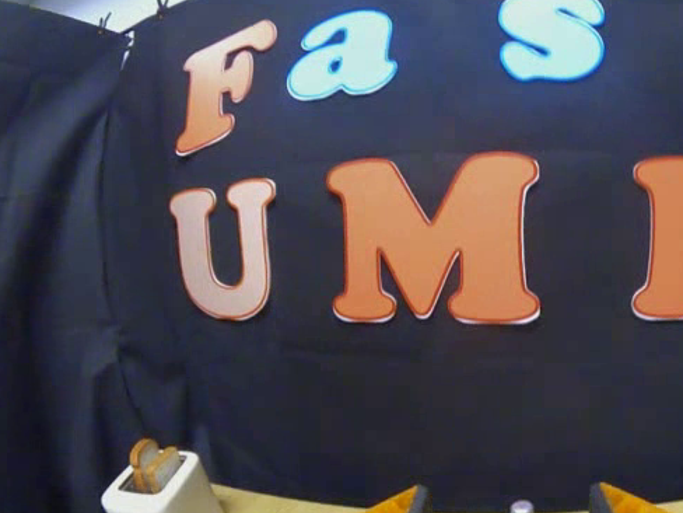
Where in the image do you see the white toaster, and how far from the camera (in centimetres)? -> (x=163, y=512), 52.6 cm
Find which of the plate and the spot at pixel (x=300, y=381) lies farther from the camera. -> I don't see the plate anywhere in the frame.
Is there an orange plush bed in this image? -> No
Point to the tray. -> No tray in view, so I can't say.
Measured from the camera, is the spot at pixel (x=420, y=393) farther than the spot at pixel (x=282, y=56)? -> No
